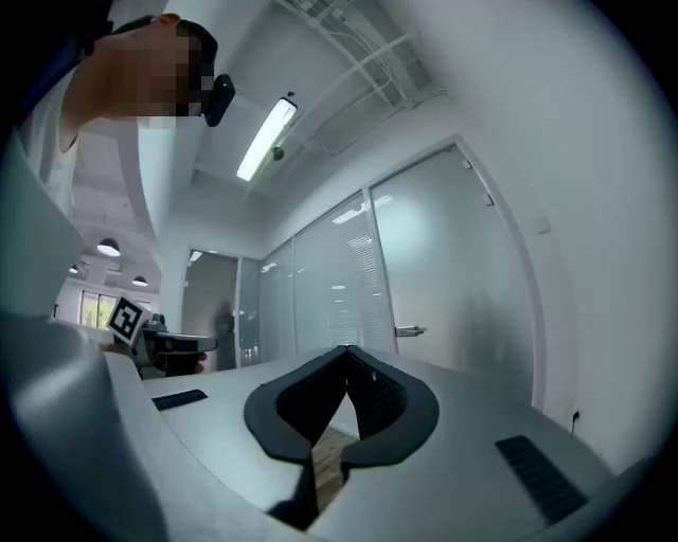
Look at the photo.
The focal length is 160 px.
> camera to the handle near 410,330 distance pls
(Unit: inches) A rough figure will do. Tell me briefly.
The handle near 410,330 appears at a camera distance of 39 in.
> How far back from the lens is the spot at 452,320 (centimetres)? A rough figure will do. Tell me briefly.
The distance between the lens and the spot at 452,320 is 82 cm.
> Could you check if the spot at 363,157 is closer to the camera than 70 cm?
No.
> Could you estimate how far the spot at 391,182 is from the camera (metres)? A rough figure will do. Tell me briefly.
The spot at 391,182 has a depth from the camera of 1.27 m.
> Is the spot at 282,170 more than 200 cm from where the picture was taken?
Yes.
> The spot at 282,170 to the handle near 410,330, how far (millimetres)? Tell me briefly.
The straight-line distance between the spot at 282,170 and the handle near 410,330 is 2920 mm.
